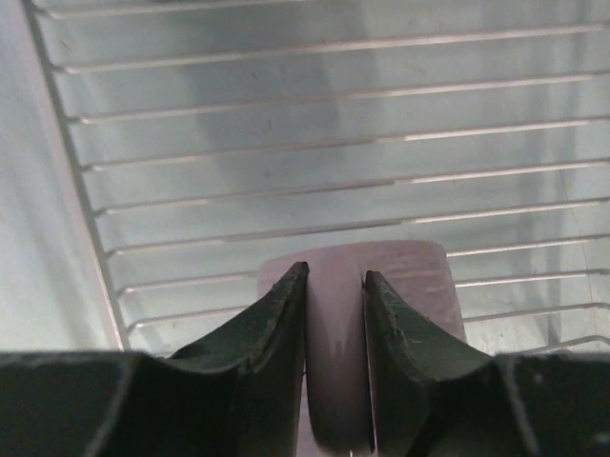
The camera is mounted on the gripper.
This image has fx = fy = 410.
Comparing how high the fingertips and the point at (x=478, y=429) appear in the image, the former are higher.
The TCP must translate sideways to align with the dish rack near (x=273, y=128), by 1.5 inches to the left.
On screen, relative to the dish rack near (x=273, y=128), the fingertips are lower.
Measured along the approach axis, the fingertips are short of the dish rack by 5.1 inches.
